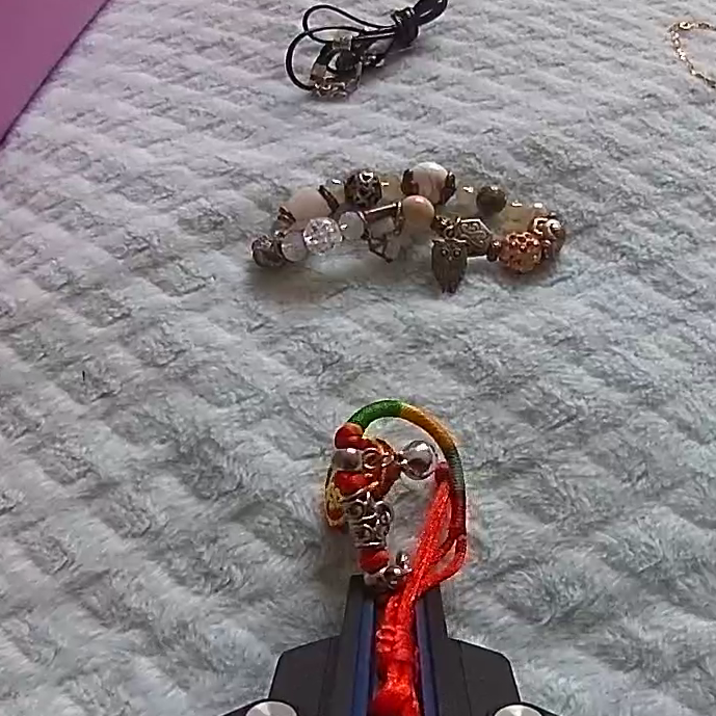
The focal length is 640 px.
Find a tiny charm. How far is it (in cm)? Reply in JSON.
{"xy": [413, 211], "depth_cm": 16.0}
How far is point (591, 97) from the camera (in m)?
0.19
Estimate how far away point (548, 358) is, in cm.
15.0
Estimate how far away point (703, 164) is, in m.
0.18
